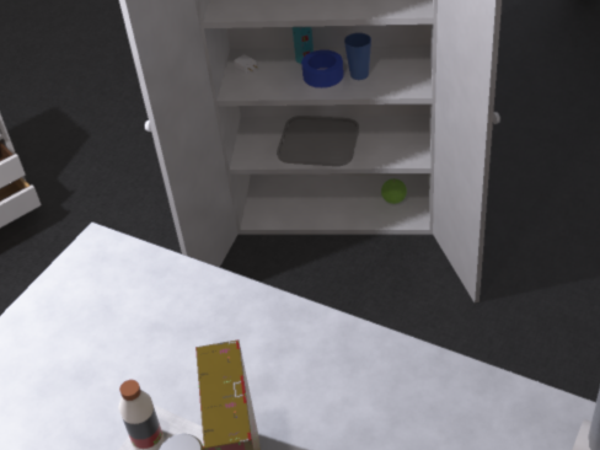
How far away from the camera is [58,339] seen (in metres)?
1.675

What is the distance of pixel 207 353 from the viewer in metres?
1.316

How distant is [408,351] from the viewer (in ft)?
5.211

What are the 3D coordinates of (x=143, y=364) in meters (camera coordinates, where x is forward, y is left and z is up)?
(1.618, 0.271, -0.241)

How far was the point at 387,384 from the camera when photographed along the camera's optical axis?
1.543 metres

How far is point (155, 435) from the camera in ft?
4.819

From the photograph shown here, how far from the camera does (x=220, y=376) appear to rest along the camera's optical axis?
128.5 centimetres

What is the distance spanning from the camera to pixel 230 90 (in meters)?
2.506

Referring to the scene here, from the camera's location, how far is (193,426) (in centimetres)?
151.7
